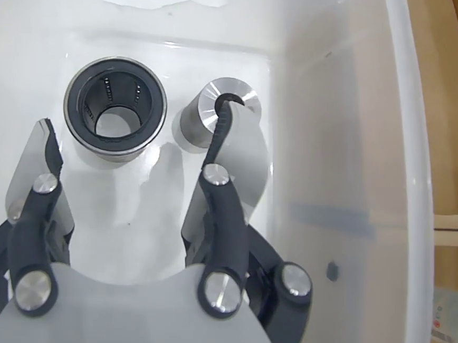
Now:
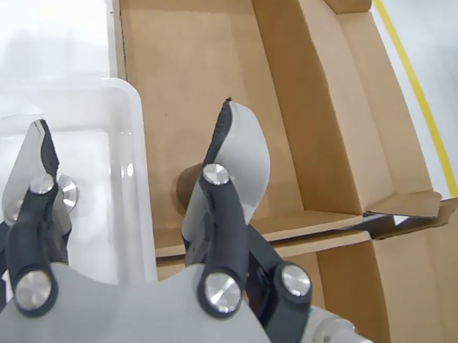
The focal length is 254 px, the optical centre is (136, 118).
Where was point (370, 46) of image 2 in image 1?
out of view
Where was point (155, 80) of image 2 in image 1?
hidden
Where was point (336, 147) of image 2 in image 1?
out of view
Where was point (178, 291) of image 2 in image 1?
on the gripper
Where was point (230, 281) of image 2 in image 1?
on the gripper
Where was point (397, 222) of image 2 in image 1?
out of view
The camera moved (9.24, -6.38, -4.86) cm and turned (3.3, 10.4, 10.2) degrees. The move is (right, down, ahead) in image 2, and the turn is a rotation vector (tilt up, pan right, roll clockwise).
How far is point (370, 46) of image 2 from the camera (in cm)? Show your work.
Match in image 1: out of view, so can't triangulate
Estimated depth ≈ 39.5 cm
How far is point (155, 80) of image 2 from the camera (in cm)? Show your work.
Match in image 1: hidden, so can't triangulate
Estimated depth ≈ 29.8 cm
